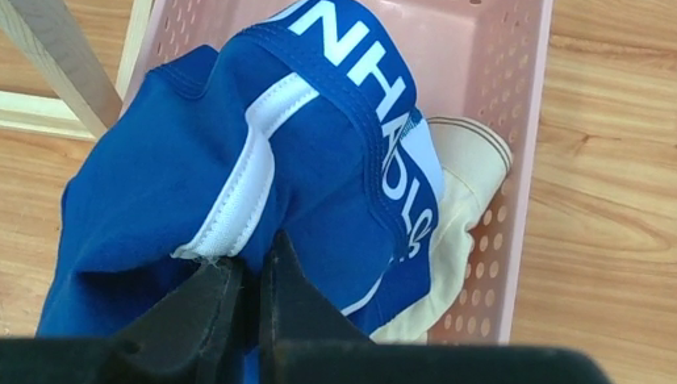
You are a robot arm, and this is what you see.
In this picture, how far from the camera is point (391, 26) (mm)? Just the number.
391

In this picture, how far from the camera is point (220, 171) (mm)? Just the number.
119

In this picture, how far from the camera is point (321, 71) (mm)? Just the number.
135

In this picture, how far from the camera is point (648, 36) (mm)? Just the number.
426

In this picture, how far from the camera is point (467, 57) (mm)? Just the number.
396

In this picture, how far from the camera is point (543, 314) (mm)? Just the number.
376

